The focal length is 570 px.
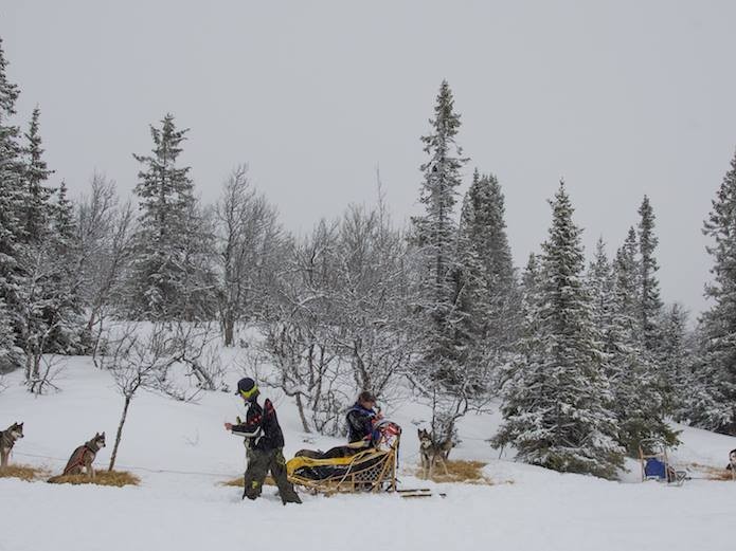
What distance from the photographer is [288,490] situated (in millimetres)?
8539

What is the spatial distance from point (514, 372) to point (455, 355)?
886 cm

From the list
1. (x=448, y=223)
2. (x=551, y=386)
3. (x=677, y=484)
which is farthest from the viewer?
(x=448, y=223)

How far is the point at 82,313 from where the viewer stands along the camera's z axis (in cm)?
2557

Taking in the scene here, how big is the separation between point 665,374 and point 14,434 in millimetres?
32073

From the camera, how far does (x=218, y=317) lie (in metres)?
34.4

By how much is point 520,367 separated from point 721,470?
838cm

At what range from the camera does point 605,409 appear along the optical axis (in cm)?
1649

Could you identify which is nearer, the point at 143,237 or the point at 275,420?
the point at 275,420

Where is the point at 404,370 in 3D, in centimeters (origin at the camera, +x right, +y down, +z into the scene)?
(115, 305, 1816)

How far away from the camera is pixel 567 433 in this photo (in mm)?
16291

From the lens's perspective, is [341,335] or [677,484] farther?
[341,335]

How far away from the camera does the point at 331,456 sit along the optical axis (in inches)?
386

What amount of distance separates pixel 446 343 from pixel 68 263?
16869mm

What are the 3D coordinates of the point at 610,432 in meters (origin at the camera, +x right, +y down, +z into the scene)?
(7.00, 4.52, 16.36)

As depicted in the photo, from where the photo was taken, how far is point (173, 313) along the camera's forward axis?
28549 mm

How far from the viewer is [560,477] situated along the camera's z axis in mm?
13906

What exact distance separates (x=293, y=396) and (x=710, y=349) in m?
20.2

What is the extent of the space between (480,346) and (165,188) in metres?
18.5

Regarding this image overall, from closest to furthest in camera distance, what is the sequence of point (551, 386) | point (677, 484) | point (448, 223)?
point (677, 484), point (551, 386), point (448, 223)

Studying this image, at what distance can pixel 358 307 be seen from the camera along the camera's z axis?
17.7 m

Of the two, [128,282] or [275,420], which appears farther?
[128,282]

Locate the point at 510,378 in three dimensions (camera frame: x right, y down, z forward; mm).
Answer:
(4450, 3199, 17674)
